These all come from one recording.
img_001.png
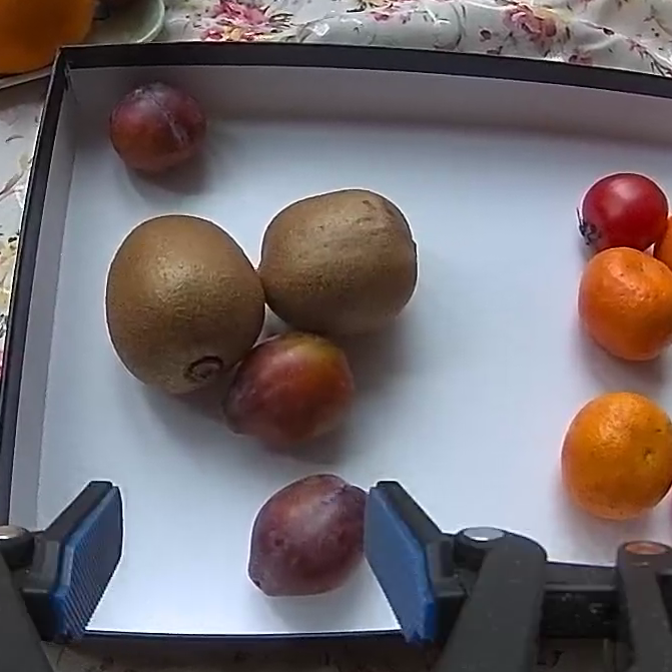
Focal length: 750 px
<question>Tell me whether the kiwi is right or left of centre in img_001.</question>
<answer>left</answer>
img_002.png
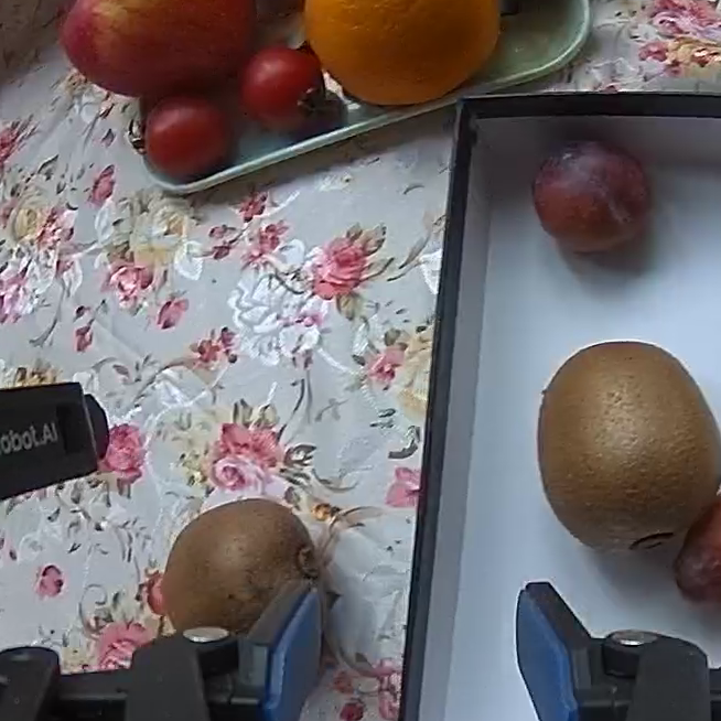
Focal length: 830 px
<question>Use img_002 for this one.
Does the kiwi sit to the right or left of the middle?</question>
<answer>right</answer>
